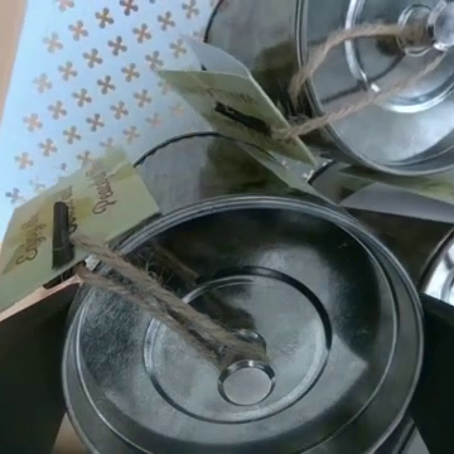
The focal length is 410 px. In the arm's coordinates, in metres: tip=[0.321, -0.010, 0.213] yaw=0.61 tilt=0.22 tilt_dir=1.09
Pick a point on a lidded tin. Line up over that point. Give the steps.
Lidded tin: pixel (235, 341)
Going straight down, the gripper lands at: (234, 299)
Gap right in the image ≈ -0.008 m
Gap up in the image ≈ 0.003 m
Image right, in the arm's axes = (cos(yaw), sin(yaw)) = (cos(0.61), sin(0.61)) = (0.820, 0.573)
Image up, in the arm's axes = (-sin(yaw), cos(yaw)) = (-0.573, 0.820)
Move = gap right * image right + gap up * image up = -0.008 * (0.820, 0.573) + 0.003 * (-0.573, 0.820) = (-0.008, -0.002) m
Target = tip + move = (0.321, -0.010) + (-0.008, -0.002) = (0.313, -0.012) m
Distance to move = sqrt((-0.008)^2 + (-0.002)^2) = 0.008 m
Lined up before the move (within 0.02 m)? 0.008 < 0.02, so yes
